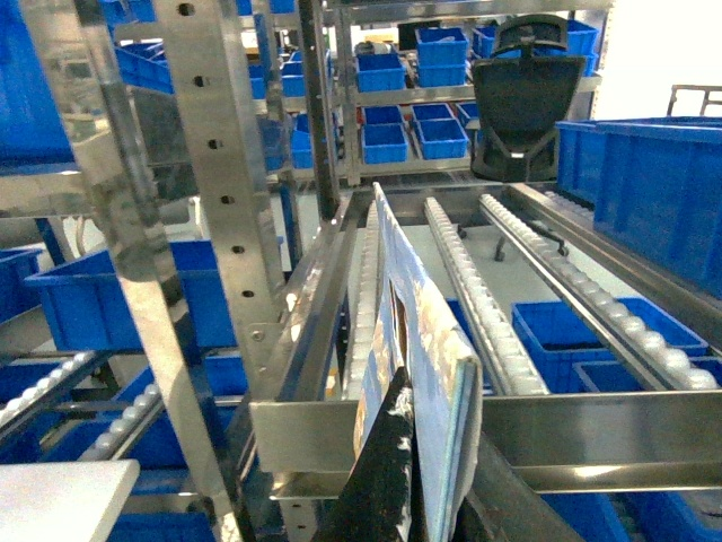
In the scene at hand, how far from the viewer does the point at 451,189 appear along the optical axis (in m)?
1.224

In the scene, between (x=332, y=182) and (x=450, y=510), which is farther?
(x=332, y=182)

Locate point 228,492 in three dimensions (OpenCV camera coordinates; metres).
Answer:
(-0.176, 0.261, 0.559)

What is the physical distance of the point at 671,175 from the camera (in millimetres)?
557

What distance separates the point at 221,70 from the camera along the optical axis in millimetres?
362

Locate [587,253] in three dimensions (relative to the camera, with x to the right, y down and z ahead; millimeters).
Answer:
(366, -48, 767)

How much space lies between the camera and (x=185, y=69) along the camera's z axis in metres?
0.361

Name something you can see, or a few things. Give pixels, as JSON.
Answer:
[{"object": "flower gift bag", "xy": [419, 339]}]

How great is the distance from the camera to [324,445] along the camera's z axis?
383 millimetres

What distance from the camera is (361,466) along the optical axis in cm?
6.9

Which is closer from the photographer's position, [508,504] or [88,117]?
[508,504]

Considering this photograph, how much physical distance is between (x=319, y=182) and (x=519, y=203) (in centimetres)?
49.5

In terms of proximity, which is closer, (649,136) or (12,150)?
(12,150)

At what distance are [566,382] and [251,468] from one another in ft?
2.678

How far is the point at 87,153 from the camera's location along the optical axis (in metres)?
0.364

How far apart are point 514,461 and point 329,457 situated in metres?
0.154

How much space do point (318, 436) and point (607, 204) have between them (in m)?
0.611

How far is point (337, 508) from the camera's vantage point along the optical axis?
63 millimetres
